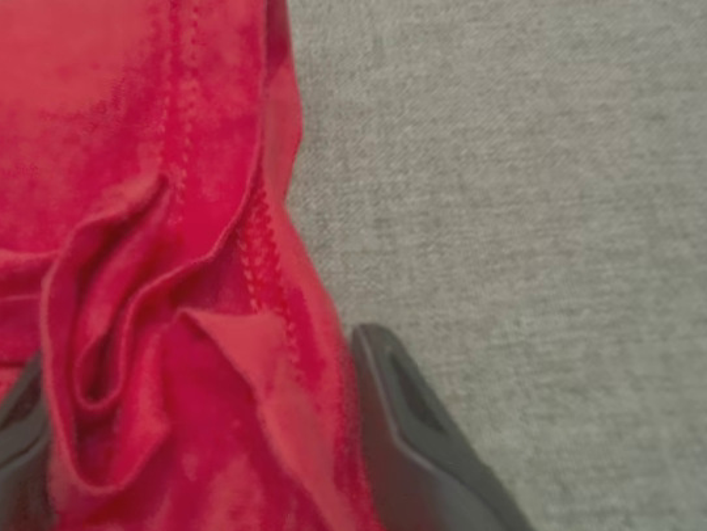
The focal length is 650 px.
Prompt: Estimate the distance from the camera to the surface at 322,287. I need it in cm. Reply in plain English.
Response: It's about 10.0 centimeters away.

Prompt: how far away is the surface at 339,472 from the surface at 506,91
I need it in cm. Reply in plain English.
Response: Around 7.7 centimeters, point to point.

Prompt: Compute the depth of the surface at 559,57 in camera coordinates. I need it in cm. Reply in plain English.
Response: I'd say 13.3 centimeters.

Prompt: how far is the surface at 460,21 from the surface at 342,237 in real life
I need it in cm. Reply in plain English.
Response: Straight line: 5.9 centimeters.

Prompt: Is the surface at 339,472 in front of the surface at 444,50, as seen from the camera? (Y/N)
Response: Y

